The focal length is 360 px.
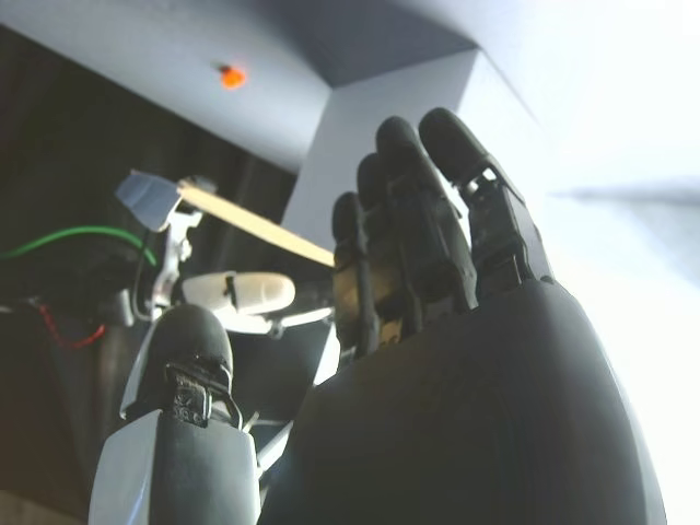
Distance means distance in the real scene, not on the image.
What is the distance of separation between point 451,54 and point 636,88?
120 millimetres

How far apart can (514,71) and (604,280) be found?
0.781ft

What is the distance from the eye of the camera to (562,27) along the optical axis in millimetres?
197

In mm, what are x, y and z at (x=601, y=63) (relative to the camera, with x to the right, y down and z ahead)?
(136, -129, 213)

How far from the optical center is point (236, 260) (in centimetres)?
88.3

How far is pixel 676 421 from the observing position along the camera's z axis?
0.295m

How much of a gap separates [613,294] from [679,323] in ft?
0.200

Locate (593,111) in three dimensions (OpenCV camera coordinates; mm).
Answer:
(159, -122, 259)

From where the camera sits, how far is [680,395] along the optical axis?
0.978 feet

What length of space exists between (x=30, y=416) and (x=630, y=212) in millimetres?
1145

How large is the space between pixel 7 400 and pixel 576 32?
1.123 metres

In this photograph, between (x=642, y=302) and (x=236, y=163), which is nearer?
(x=642, y=302)

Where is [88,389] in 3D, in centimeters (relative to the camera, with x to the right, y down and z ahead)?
(-64.5, 25.0, 80.1)

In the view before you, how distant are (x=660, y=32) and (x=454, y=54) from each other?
0.394 ft

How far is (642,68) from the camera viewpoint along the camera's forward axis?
0.204 m

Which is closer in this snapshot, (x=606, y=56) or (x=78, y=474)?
(x=606, y=56)

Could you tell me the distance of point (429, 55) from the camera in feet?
0.861

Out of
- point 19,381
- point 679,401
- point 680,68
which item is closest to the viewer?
point 680,68

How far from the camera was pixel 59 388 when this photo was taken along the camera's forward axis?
779mm

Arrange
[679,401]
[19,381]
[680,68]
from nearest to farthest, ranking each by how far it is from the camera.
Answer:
[680,68], [679,401], [19,381]

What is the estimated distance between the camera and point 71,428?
787 mm

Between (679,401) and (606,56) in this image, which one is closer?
(606,56)

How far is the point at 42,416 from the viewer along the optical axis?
0.767m
